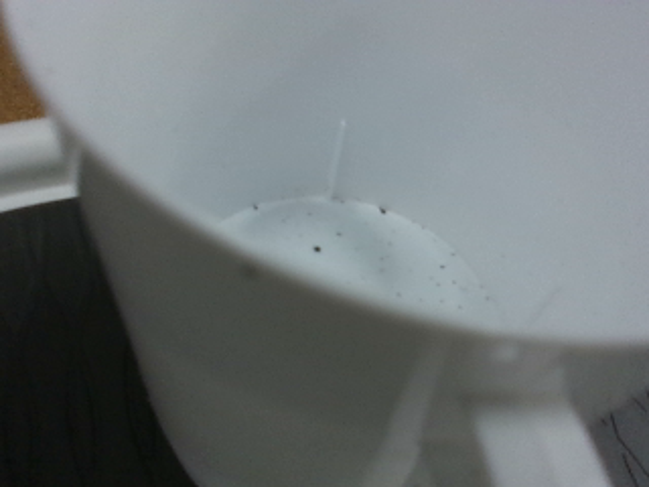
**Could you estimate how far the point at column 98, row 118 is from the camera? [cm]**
7.2 centimetres

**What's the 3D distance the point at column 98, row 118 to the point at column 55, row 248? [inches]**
2.5 inches

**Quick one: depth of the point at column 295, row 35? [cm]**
9.7 centimetres

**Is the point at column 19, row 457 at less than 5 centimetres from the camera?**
no

